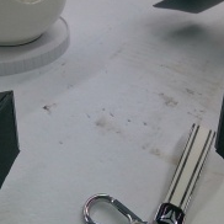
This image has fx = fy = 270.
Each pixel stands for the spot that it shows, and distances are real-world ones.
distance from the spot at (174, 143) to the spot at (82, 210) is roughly 0.09 m
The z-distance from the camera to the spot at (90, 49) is 0.32 m.
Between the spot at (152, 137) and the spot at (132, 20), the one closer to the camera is the spot at (152, 137).
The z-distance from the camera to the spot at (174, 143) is 0.22 m.
